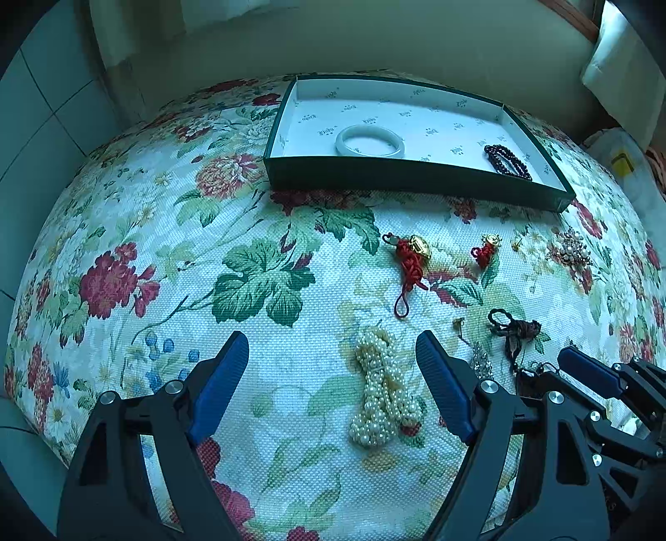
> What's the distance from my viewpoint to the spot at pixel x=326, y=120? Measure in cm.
26.5 cm.
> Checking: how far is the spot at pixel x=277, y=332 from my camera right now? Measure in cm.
It's 15.0 cm away.
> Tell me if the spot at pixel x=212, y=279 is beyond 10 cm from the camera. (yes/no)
yes
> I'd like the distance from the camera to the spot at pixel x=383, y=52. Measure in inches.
It's about 15.7 in away.
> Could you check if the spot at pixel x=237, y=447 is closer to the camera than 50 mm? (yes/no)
no
